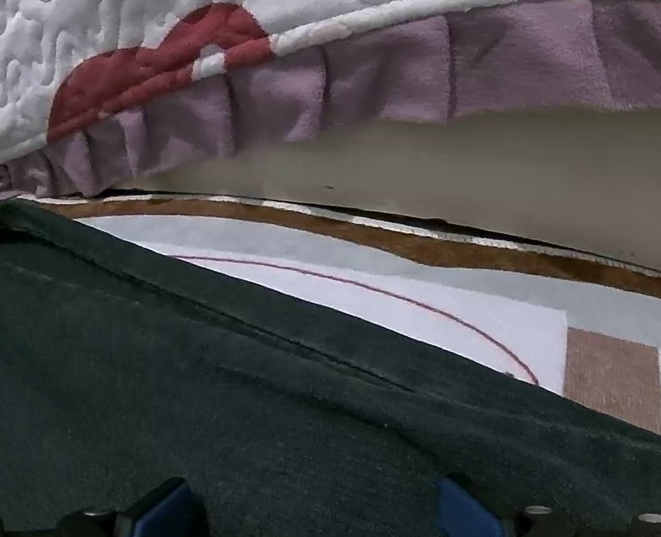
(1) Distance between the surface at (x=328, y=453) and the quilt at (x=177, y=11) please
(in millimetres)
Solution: Looks like 222 mm.
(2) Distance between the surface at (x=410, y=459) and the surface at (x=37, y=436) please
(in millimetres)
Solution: Looks like 131 mm.
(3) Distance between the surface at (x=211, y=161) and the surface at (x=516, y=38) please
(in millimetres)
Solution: Looks like 180 mm.
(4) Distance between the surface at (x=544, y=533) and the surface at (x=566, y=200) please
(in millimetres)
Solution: Looks like 186 mm.
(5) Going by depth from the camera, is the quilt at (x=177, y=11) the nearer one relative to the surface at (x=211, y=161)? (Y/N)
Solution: Y
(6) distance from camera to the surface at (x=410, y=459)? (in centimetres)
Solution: I'd estimate 13.7 cm.
